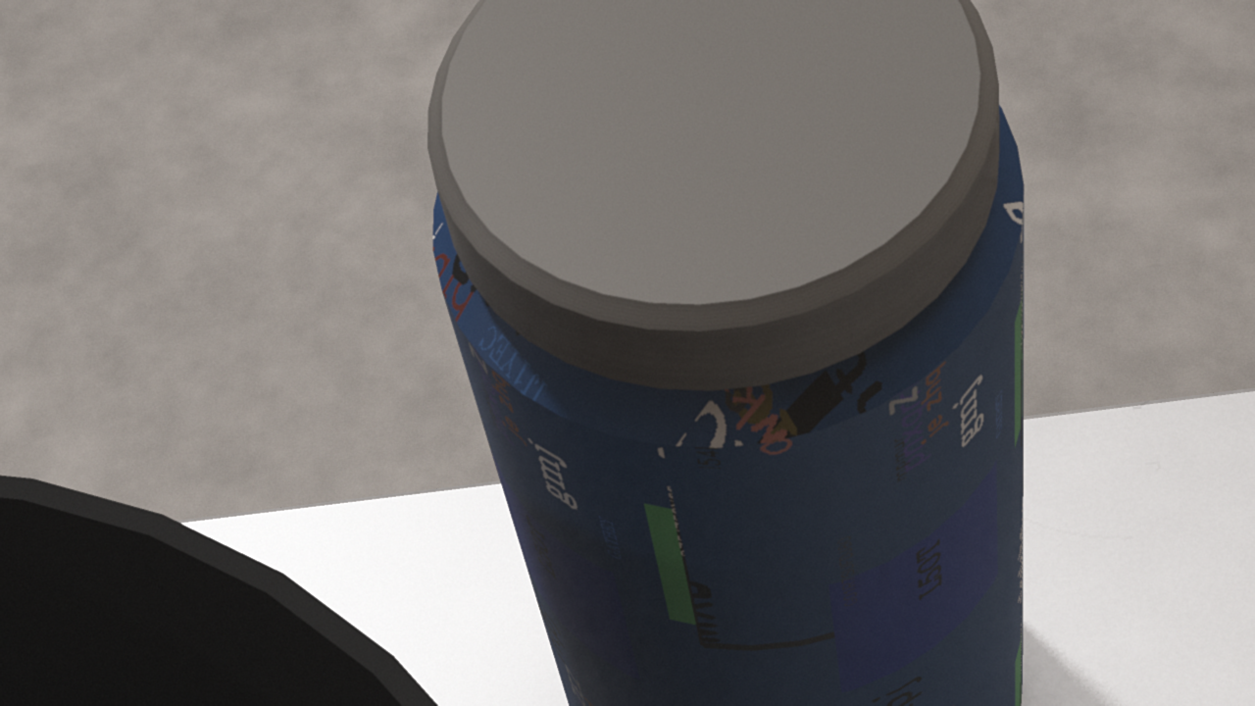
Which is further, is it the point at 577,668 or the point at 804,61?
the point at 577,668

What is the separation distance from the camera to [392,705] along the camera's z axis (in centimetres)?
28.3

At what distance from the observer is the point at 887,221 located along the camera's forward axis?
270 millimetres

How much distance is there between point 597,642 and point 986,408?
64 millimetres

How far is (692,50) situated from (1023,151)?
1.177 m

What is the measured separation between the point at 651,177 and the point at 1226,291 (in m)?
1.138

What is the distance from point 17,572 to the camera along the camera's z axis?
0.315 meters

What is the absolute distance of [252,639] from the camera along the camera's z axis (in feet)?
0.997

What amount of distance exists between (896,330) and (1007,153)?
3.0 centimetres

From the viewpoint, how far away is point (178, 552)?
0.966 feet

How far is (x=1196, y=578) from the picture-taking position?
1.330ft

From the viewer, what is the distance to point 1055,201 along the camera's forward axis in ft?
4.655

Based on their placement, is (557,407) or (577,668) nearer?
(557,407)

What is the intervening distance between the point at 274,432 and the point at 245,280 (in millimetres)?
108

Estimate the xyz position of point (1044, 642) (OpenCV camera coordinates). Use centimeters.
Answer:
(6.5, 4.5, 40.2)

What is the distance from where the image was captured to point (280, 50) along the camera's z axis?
5.107 ft

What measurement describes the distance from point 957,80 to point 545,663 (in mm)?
161

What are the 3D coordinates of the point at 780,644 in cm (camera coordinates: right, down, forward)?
(1.9, 3.6, 31.7)

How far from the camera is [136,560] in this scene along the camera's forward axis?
0.302 metres

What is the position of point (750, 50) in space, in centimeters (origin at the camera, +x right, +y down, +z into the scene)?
(1.4, -3.4, 28.6)
